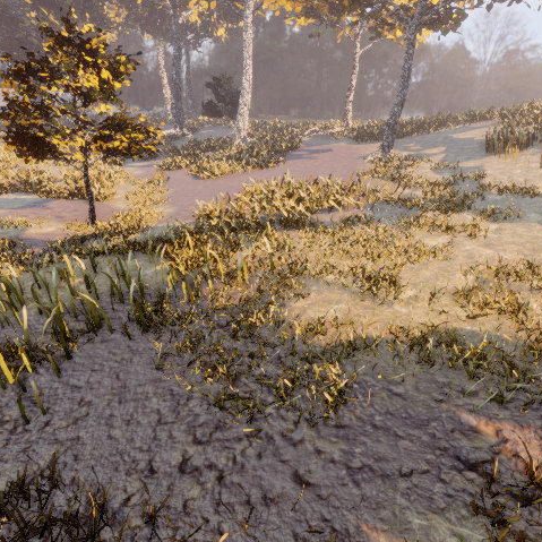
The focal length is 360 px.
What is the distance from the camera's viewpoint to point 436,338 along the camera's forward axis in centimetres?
613

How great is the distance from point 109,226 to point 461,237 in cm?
1347

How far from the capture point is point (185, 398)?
5757 millimetres

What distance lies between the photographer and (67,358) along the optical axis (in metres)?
7.04

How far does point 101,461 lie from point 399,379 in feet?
14.7

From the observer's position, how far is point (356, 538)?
3.58m

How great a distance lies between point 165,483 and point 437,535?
3138 mm

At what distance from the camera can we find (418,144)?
87.1 ft

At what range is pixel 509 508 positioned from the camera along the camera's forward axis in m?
3.54

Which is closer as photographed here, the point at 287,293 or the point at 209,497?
the point at 209,497

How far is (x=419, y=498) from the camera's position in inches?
152

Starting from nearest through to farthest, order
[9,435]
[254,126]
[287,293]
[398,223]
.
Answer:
[9,435], [287,293], [398,223], [254,126]

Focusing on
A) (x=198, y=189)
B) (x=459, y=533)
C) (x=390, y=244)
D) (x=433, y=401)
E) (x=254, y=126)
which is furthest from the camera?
(x=254, y=126)

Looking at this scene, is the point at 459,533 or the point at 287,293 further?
the point at 287,293

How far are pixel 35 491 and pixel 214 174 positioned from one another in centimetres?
2060

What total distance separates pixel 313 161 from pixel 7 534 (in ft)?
82.7

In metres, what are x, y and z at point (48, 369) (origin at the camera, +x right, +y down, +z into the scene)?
(-4.14, 1.85, 6.83)

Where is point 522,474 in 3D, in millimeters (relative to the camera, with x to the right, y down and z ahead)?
(2892, 2344, 3939)

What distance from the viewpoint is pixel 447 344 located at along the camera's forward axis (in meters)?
6.16

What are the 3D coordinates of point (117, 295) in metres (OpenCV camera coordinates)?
(-3.93, 0.66, 9.43)

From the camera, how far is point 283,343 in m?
6.71

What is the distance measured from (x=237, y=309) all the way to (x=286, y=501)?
15.3ft

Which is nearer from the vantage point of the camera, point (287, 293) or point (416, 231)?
point (287, 293)
